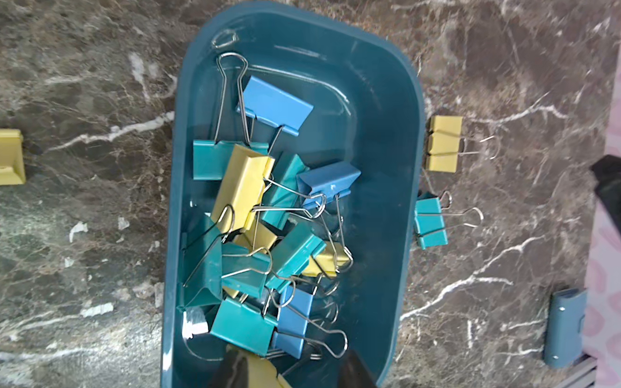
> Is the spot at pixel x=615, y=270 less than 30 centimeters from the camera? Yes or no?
No.
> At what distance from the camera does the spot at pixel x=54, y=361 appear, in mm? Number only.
187
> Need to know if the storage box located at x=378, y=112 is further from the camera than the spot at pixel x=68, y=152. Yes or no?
Yes.
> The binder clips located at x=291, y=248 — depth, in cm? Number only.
22.6
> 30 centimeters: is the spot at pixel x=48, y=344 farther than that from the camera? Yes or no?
No.
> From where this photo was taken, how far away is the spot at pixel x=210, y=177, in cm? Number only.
19.7
